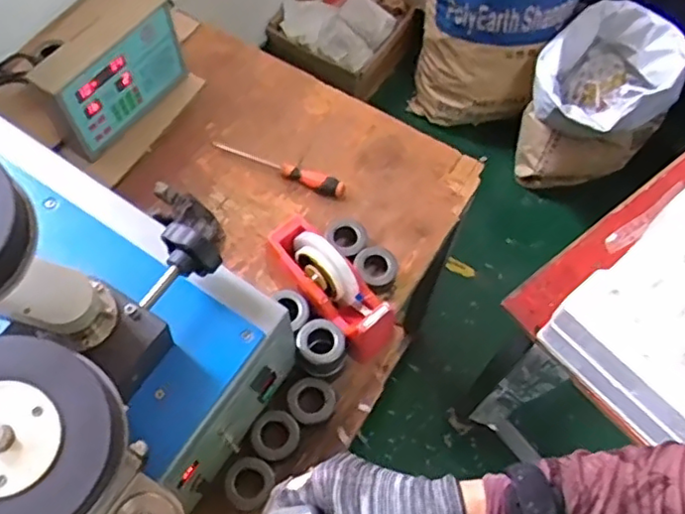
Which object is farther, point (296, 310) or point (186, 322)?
point (296, 310)

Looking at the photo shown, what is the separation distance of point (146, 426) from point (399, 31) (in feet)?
4.48

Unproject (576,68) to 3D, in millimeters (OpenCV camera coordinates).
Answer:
(608, -486, 1679)

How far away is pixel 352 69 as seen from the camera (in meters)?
1.69

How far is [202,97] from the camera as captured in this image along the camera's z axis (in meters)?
1.06

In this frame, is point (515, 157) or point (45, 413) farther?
point (515, 157)

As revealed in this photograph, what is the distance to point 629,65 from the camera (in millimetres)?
1569

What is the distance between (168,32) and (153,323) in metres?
0.56

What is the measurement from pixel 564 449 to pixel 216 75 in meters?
1.16

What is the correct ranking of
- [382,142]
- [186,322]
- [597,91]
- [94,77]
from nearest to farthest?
[186,322], [94,77], [382,142], [597,91]

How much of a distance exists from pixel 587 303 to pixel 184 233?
18.67 inches

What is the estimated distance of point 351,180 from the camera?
99.2cm

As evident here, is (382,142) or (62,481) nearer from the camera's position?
(62,481)

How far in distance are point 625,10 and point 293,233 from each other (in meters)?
1.08

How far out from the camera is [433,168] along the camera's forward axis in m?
1.02

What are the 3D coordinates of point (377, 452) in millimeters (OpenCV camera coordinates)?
(79, 449, 1433)

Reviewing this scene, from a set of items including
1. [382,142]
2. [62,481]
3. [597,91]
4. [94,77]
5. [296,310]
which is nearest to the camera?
[62,481]

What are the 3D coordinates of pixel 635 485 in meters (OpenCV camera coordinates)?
(0.191, 0.149, 0.405)

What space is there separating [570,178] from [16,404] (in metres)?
1.54

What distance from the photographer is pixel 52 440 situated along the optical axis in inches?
15.79

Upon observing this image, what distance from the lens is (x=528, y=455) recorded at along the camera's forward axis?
1.24 meters

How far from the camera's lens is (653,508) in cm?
39.6

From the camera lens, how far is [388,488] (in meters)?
0.43
